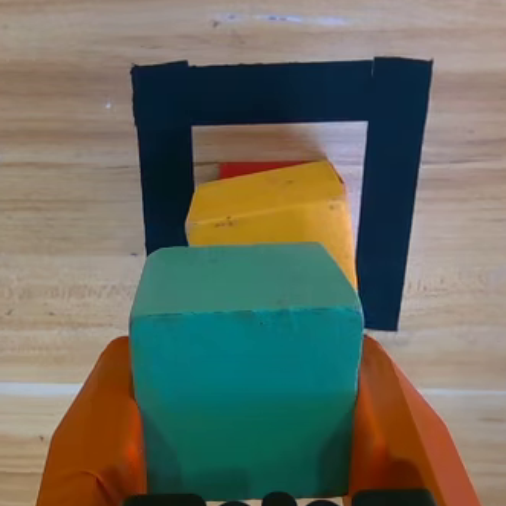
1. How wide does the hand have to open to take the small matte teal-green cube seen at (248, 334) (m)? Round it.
0.04
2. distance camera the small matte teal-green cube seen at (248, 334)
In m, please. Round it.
0.11
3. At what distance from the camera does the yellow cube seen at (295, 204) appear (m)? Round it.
0.16
